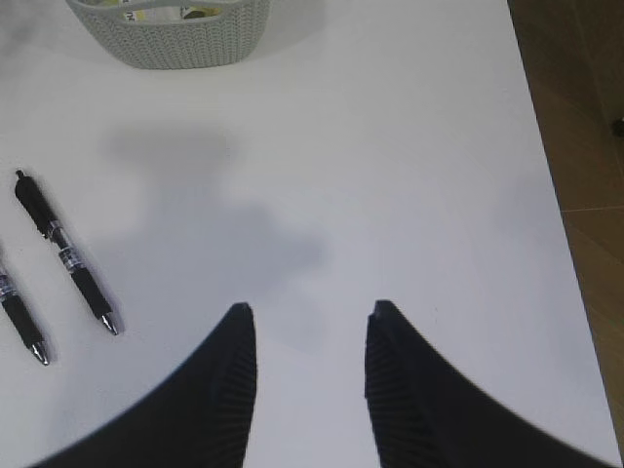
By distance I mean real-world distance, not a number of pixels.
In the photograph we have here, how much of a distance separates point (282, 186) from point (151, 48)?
0.470 feet

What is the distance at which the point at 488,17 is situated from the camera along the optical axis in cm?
45.0

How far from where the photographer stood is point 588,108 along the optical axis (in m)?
1.26

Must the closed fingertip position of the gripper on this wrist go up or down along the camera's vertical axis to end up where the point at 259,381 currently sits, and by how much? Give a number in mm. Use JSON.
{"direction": "down", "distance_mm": 93}

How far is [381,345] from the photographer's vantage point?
101mm

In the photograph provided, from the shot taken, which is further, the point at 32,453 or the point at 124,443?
the point at 32,453

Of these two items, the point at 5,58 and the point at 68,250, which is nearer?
the point at 68,250

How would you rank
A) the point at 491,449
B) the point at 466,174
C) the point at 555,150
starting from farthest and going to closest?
the point at 555,150 > the point at 466,174 > the point at 491,449

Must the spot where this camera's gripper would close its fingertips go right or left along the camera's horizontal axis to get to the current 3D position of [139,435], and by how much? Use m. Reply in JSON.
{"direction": "left", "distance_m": 0.022}

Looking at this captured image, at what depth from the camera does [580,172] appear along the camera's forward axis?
3.960ft

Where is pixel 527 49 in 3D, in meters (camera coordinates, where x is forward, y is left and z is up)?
(1.304, -0.579, 0.450)

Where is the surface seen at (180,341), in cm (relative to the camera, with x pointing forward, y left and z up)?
(34.6, 9.6, -9.1)

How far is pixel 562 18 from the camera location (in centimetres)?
134.0

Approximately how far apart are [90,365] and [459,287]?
0.28 meters

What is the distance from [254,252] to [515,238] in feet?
0.69

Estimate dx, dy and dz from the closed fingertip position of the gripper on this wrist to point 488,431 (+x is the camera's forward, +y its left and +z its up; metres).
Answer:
(-0.054, -0.026, -0.005)

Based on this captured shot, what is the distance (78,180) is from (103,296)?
0.09 metres

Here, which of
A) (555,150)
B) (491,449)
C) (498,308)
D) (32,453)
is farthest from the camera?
(555,150)

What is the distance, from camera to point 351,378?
0.35 m

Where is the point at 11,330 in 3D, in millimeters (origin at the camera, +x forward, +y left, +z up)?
(339, 213, -81)

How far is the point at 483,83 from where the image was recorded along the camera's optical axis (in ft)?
1.41

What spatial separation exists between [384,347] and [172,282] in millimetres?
287

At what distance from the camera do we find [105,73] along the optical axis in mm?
402

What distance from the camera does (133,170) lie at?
38.0cm

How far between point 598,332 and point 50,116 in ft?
3.83

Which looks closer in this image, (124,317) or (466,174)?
(124,317)

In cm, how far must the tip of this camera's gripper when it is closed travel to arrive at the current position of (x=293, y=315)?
24.3
